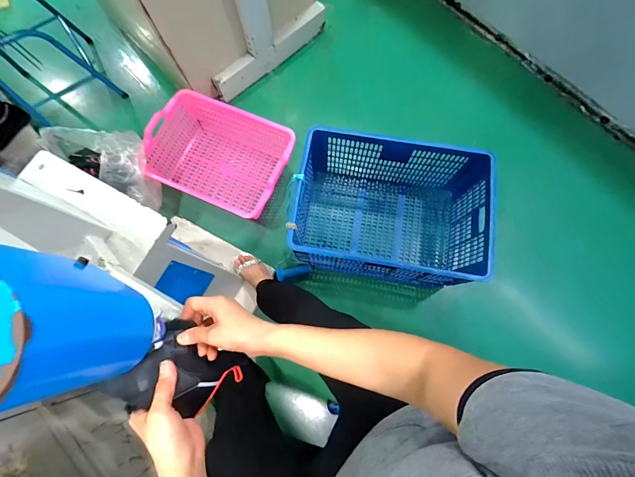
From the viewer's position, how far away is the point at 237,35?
1.154 m

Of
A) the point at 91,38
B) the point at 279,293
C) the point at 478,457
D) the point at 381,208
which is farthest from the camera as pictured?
the point at 91,38

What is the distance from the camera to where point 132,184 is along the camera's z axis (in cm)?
102.4

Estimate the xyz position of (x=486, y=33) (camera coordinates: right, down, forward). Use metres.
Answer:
(0.677, -0.820, 1.239)

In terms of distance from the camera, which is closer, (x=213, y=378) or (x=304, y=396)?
(x=213, y=378)

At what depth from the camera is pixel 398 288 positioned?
3.665ft

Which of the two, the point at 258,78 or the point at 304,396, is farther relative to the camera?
the point at 258,78

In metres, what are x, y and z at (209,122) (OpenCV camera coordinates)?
(-0.428, -0.459, 1.230)

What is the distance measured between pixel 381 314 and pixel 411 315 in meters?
0.107

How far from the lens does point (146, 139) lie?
3.499ft

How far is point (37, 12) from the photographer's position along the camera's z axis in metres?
1.406

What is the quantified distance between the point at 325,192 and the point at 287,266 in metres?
0.319

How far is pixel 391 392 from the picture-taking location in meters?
0.352

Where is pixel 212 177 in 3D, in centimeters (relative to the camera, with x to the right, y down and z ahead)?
(-41.6, -24.0, 122.3)

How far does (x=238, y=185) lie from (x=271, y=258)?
315 mm

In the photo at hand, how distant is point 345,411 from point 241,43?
1.276 m

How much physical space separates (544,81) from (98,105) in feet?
5.739

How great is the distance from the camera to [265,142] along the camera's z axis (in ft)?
4.053

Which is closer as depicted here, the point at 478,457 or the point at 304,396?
the point at 478,457

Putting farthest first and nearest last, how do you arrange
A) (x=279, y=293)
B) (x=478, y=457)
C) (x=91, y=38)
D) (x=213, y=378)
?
(x=91, y=38)
(x=279, y=293)
(x=213, y=378)
(x=478, y=457)

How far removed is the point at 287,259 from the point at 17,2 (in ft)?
5.470

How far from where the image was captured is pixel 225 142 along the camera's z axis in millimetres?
1257

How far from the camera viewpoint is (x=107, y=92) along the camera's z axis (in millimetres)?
1280
